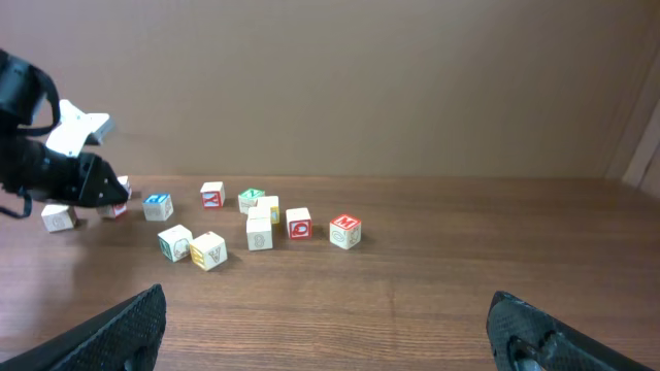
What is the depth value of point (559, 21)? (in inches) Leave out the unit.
20.1

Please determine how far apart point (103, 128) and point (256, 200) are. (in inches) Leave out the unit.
8.8

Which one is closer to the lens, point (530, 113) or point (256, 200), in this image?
point (256, 200)

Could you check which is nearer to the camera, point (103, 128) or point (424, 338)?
point (424, 338)

